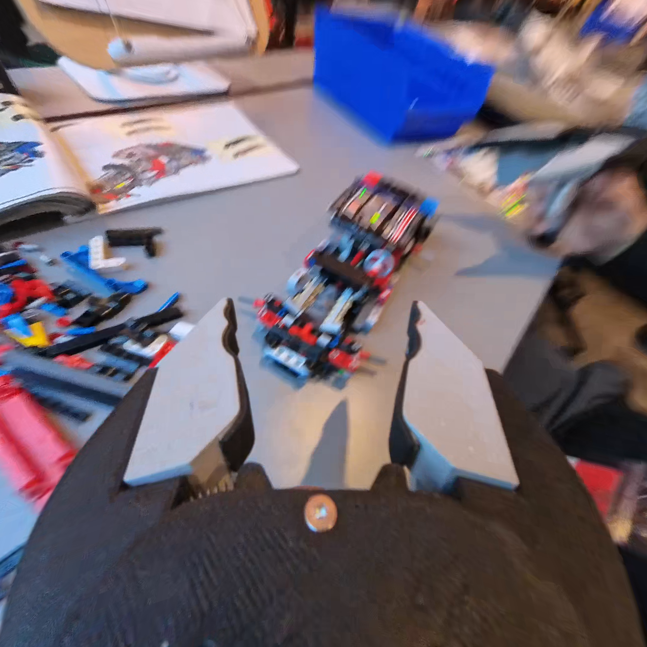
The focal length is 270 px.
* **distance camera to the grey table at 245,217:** 0.31 m
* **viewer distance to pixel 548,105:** 0.51 m
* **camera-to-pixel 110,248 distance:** 0.25 m
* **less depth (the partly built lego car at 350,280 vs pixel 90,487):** pixel 90,487
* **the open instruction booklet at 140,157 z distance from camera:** 0.33 m
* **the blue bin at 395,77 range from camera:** 0.42 m
